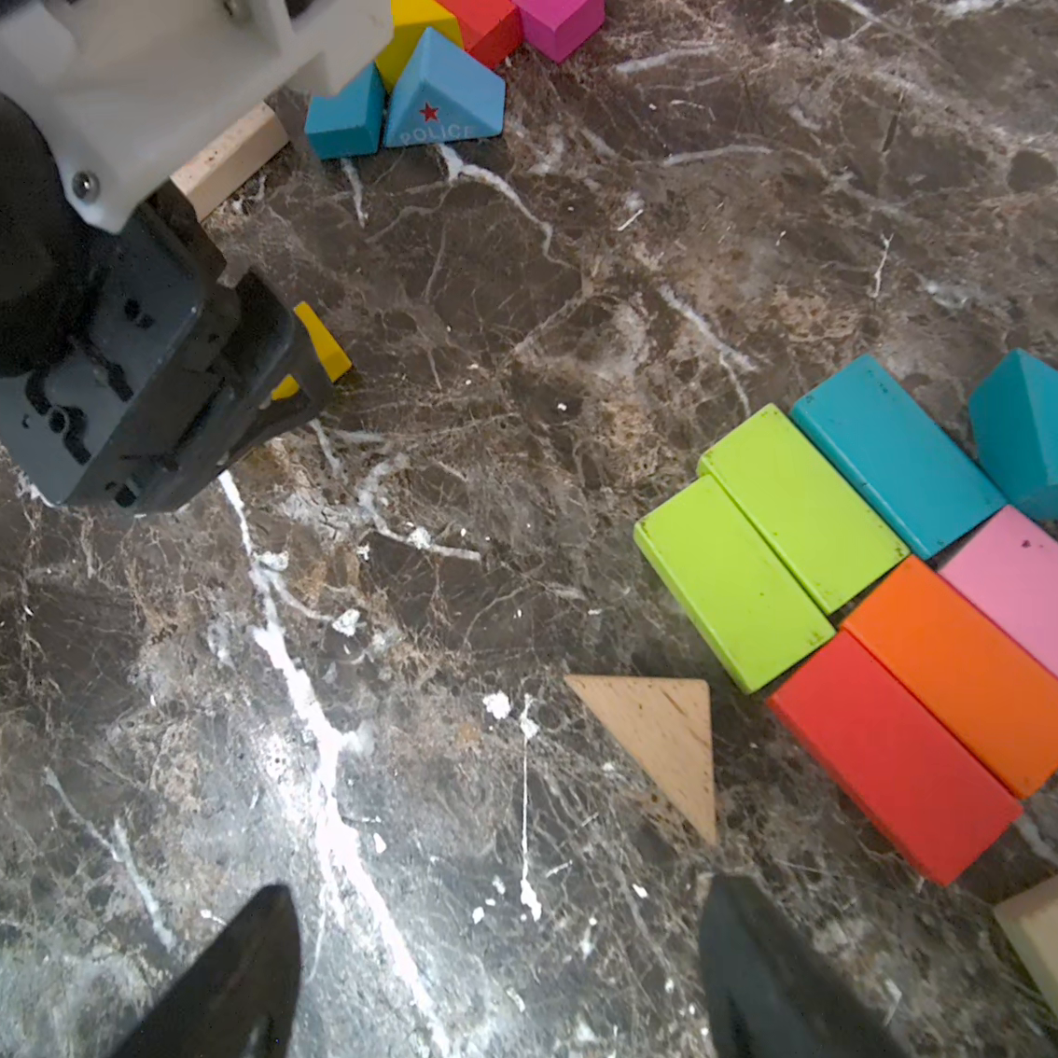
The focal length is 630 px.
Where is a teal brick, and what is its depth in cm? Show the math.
Position in the image: (896, 451)
Endpoints: (859, 492), (934, 423)
Span in the image = √((934 − 859)² + (492 − 423)²) = 102 px
Physical span ≈ 3.1 cm
Depth = focal length × physical span ÷ span in the image = 630 × 3.1 ÷ 102 = 19.1 cm
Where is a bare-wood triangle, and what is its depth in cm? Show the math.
Position in the image: (663, 742)
Endpoints: (637, 762), (710, 698)
Span in the image = √((710 − 637)² + (762 − 698)²) = 97 px
Physical span ≈ 2.6 cm
Depth = focal length × physical span ÷ span in the image = 630 × 2.6 ÷ 97 = 16.9 cm
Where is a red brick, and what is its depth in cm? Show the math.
Position in the image: (892, 757)
Endpoints: (852, 798), (934, 716)
Span in the image = √((934 − 852)² + (798 − 716)²) = 116 px
Physical span ≈ 3.1 cm
Depth = focal length × physical span ÷ span in the image = 630 × 3.1 ÷ 116 = 16.8 cm
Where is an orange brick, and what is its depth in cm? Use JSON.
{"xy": [969, 675], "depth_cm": 17.5}
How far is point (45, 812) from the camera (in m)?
0.235
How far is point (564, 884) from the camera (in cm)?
19.5
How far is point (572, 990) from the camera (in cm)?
18.7
